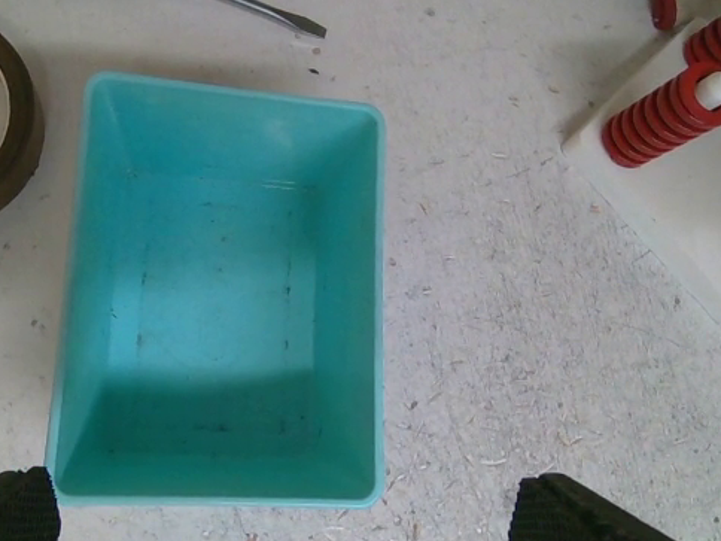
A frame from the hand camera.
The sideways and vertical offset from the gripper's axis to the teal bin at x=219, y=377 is 3 cm to the left and 7 cm down.
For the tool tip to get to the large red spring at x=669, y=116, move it 18 cm to the right, 3 cm up and 21 cm forward.
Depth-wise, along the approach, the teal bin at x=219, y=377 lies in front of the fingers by 15 cm.
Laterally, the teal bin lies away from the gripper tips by 3 cm to the left.
